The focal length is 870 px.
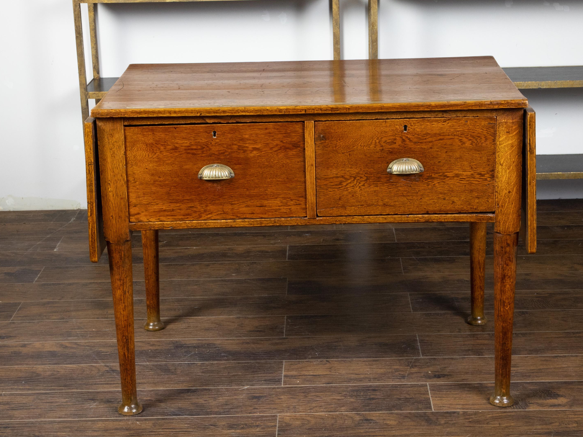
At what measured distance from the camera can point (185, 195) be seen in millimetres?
2275

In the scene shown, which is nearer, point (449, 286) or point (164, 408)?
point (164, 408)

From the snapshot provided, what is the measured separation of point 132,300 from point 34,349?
64cm

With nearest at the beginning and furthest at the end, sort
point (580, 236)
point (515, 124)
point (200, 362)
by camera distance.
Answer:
point (515, 124) < point (200, 362) < point (580, 236)

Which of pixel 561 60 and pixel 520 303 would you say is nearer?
pixel 520 303

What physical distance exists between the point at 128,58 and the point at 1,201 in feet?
3.08

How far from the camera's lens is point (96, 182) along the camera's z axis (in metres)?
2.26

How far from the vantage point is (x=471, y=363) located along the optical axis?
2.70 m

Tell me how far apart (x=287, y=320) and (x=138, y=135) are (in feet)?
3.46

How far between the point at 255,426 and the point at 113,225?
2.21 ft

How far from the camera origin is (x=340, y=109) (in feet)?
7.21

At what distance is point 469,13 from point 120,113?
2277 millimetres

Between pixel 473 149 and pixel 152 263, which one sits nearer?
pixel 473 149

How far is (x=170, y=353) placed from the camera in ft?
9.32

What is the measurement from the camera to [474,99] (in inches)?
85.9

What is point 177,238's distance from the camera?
3.86 metres

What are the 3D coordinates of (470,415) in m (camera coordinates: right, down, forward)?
(0.50, 0.55, 2.42)

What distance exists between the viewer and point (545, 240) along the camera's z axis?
11.9ft

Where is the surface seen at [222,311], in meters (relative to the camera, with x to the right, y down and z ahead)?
(-0.24, 0.33, 3.12)

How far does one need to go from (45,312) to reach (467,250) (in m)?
1.66

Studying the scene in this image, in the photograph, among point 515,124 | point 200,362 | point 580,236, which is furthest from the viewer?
point 580,236

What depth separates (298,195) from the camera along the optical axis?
2283 mm

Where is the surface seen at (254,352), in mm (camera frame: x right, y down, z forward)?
(-117, 432, 2823)
